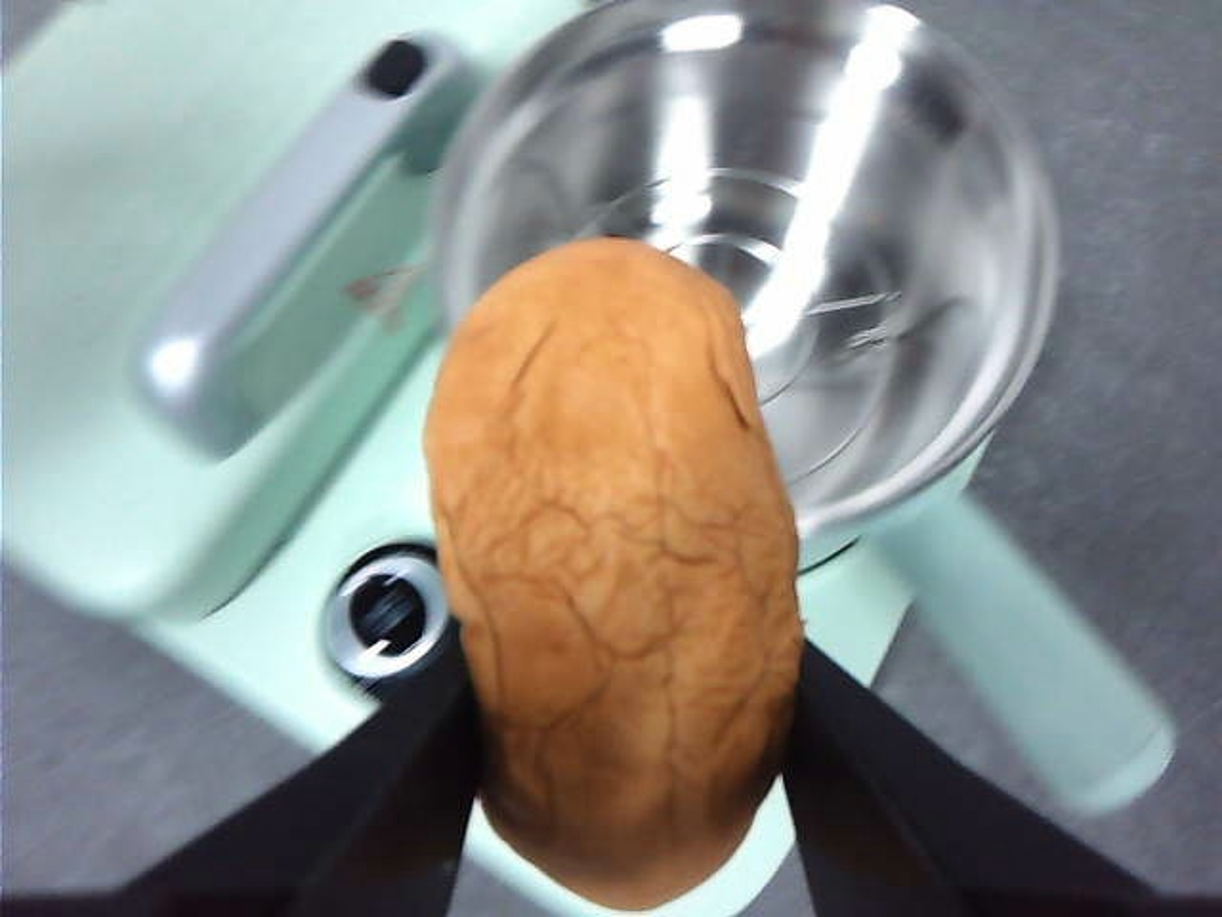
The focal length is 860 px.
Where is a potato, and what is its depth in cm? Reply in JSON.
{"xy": [615, 568], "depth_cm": 9.7}
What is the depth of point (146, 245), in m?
0.270
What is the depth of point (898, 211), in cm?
24.5
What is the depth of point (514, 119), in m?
0.226
